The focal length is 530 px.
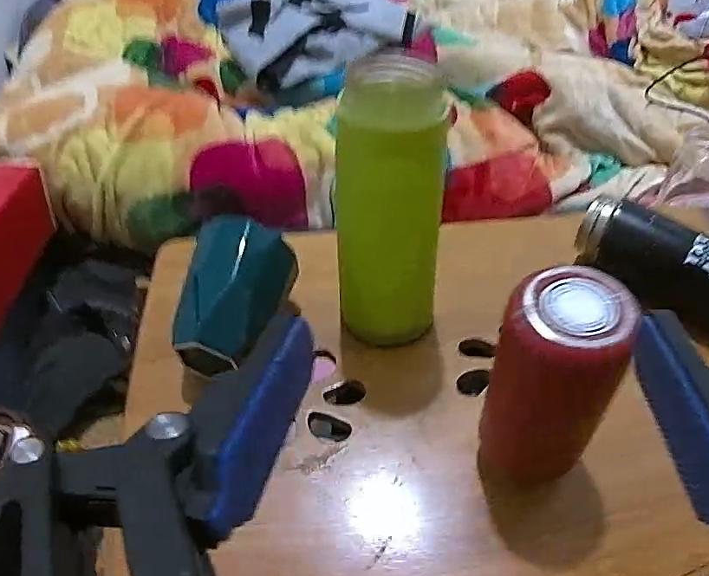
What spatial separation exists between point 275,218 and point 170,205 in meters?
0.12

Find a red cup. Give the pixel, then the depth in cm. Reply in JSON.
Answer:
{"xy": [558, 373], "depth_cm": 20.0}

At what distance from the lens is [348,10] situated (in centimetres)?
82.2

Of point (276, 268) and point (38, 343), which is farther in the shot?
point (38, 343)

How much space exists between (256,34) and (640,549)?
856 millimetres

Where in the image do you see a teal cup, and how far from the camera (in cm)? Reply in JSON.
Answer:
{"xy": [232, 292], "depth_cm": 32.0}

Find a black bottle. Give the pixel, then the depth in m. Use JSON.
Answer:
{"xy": [700, 267], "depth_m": 0.326}

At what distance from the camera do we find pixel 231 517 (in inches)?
3.06

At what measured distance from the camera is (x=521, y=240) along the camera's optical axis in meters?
0.44

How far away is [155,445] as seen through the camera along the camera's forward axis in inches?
3.26

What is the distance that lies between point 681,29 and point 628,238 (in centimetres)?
75.9

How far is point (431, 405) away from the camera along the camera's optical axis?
329mm

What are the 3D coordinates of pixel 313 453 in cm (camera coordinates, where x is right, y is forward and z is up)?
(-2.8, 30.8, -9.9)

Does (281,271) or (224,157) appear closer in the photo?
(281,271)

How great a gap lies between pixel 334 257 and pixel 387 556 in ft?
0.79

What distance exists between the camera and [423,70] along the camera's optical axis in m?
0.26

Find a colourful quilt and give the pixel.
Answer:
(475, 88)

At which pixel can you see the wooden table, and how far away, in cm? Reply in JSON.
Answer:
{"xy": [406, 565], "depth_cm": 25.6}

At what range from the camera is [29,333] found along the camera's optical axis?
20.72 inches

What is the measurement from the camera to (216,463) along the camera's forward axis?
0.08 m

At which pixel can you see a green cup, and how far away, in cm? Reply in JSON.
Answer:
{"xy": [387, 197], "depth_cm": 28.0}

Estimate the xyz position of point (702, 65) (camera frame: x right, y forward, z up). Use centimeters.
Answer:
(60.9, 73.5, 38.1)

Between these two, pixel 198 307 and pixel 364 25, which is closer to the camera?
pixel 198 307
